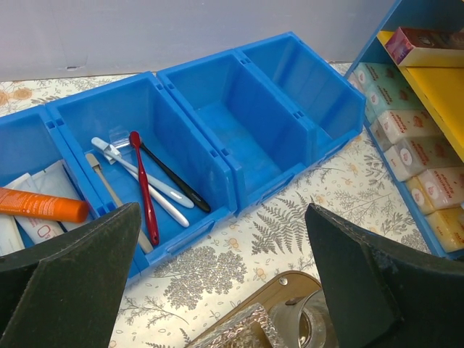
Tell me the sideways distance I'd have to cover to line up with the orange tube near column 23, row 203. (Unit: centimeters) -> About 25 centimeters left, I think.
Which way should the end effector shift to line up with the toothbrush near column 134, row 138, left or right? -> Easy: left.
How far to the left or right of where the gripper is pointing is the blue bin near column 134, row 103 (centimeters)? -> Probably 14 centimeters left.
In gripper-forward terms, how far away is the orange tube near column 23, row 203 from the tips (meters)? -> That'd be 0.11 meters.
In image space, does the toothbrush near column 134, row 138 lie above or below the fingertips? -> The toothbrush near column 134, row 138 appears above the fingertips in the photo.
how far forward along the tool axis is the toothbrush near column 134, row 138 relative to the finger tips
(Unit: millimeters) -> 251 millimeters more.
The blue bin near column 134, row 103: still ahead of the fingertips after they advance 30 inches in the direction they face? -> no
